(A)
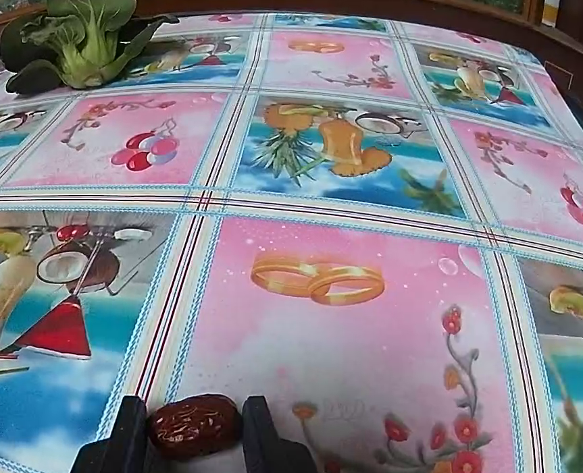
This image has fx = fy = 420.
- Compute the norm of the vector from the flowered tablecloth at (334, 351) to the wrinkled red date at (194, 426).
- 5.8 centimetres
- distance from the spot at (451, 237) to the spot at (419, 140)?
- 9.5 centimetres
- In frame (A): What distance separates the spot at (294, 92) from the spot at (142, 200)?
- 16.2 centimetres
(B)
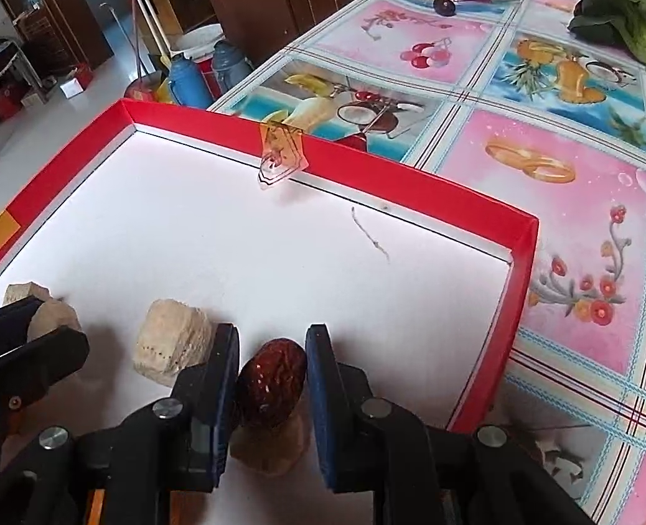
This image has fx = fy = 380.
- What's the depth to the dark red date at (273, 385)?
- 11.0 centimetres
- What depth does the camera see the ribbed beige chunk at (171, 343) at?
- 12.1 centimetres
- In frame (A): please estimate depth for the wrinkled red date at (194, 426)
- 10.5 centimetres
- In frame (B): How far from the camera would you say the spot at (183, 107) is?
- 20.0 centimetres
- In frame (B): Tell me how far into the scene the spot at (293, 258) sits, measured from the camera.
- 16.6 centimetres
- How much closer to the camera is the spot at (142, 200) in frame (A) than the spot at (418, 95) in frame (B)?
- 3.2 centimetres
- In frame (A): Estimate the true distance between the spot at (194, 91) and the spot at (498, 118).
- 25.0 centimetres
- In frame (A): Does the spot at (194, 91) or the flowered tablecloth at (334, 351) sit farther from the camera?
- The spot at (194, 91)
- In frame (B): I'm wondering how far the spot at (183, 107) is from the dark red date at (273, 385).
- 17.0 centimetres
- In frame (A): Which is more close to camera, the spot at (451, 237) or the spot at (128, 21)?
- The spot at (451, 237)
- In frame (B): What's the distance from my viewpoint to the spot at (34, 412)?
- 13.0 centimetres
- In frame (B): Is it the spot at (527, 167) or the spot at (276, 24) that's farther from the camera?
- The spot at (276, 24)
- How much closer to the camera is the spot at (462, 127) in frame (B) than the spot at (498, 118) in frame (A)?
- 10.9 centimetres
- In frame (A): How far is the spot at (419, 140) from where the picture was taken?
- 26.5 centimetres
